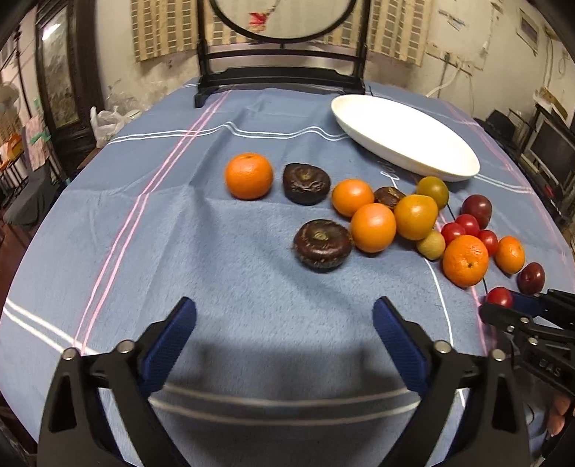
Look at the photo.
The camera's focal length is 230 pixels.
[INFO] lens-to-dark wrinkled fruit @ (322, 244) distance: 0.16 m
[INFO] the orange @ (248, 175) camera depth: 0.19 m
[INFO] the cloth @ (176, 234) range from camera: 0.17 m
[INFO] the round painted screen @ (283, 73) vs the surface at (323, 168) closest: the surface at (323, 168)
[INFO] greater camera distance (the surface at (458, 155), the surface at (355, 214)): the surface at (458, 155)
